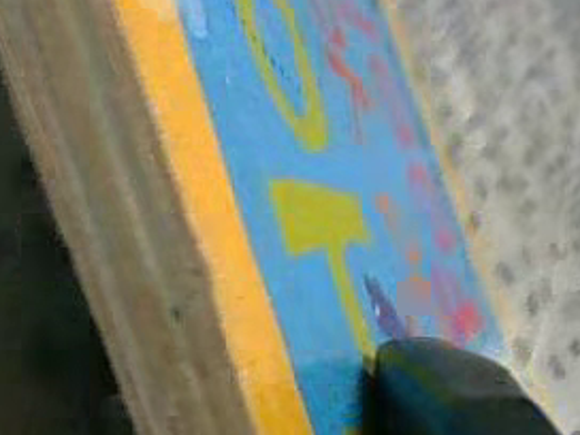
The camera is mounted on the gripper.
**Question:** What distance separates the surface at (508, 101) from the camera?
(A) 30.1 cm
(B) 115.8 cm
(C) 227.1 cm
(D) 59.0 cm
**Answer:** A

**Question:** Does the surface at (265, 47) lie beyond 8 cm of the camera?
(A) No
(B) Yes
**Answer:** B

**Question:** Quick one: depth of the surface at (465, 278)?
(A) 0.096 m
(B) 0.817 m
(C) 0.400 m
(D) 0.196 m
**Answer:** D

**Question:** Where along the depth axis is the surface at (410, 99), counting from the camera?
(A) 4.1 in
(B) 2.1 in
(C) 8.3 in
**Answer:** C

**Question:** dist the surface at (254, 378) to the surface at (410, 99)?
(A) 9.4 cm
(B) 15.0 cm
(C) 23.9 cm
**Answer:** B

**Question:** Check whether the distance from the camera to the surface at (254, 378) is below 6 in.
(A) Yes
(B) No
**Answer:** A

